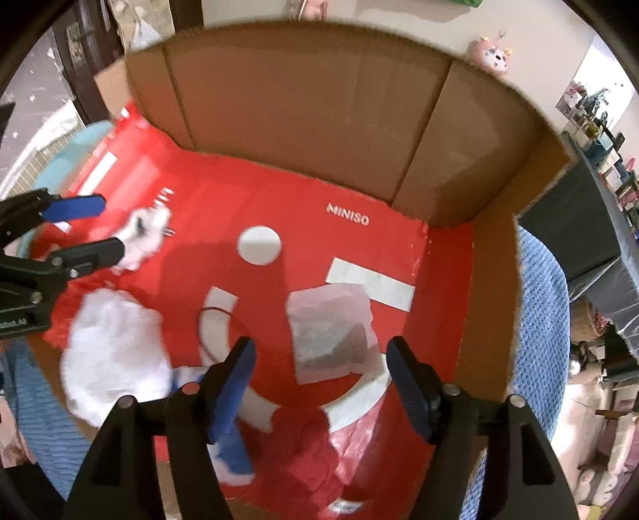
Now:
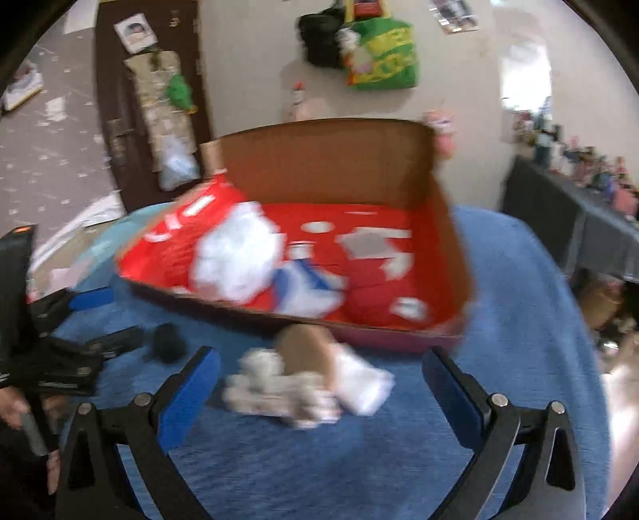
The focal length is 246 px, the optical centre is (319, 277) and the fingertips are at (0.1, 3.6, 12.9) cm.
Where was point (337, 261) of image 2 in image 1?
[275, 358]
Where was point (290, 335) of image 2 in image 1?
out of view
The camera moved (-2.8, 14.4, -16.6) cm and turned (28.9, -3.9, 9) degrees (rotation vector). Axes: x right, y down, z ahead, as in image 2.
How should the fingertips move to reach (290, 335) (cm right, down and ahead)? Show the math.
In image 1: out of view, so can't triangulate
Estimated depth ~ 15.8 cm
Right of the camera = (x - centre x) * depth / focal length = (290 - 319) * 15.8 / 246 = -1.9 cm
Down from the camera = (y - centre y) * depth / focal length = (335 - 277) * 15.8 / 246 = 3.7 cm
Offset = (right, down, depth) - fingertips = (-1.9, 3.7, 15.8) - (0.1, 3.6, 12.9) = (-2.0, 0.1, 2.9) cm
Would the fingertips close on that exact spot? no
